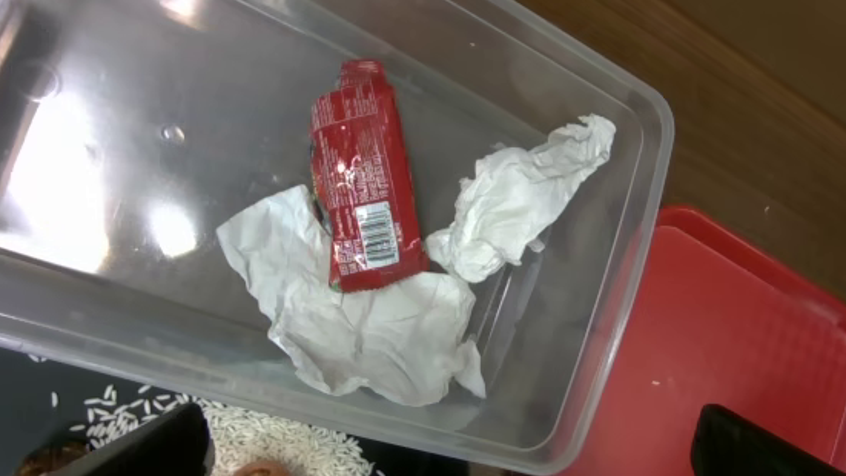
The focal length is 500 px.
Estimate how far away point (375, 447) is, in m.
0.288
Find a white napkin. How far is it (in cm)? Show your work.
Pixel: (373, 338)
Edges: (216, 231), (485, 393)
Apparent span = sqrt((485 - 216)**2 + (393 - 231)**2) = 314 px
Real span ~ 16.5 cm
Distance from the camera = focal length * real span / apparent span = 500 * 16.5 / 314 = 26.3 cm
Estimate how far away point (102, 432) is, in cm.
24.0
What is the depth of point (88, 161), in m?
0.239
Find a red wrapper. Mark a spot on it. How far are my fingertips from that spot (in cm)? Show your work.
Where the fingertips would meet: pixel (450, 430), depth ~ 9.5 cm
Red wrapper: pixel (360, 168), depth ~ 25.0 cm
Forward = object depth - fingertip depth = 25.0 - 9.5 = 15.5 cm
Right of the fingertips ~ -4.7 cm
Down from the fingertips ~ -7.7 cm
Total distance = sqrt(forward**2 + right**2 + down**2) = sqrt(15.5**2 + (-4.7)**2 + (-7.7)**2) = 17.9 cm
